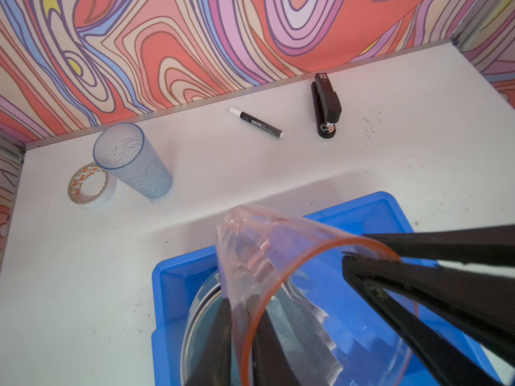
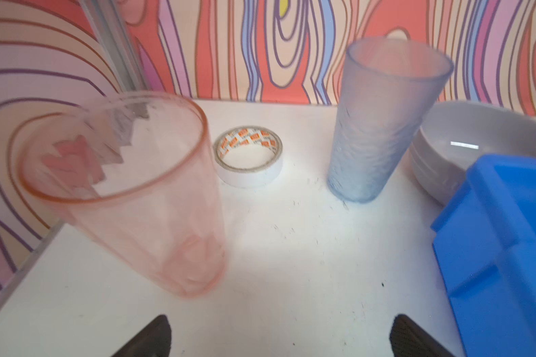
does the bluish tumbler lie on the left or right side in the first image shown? Left
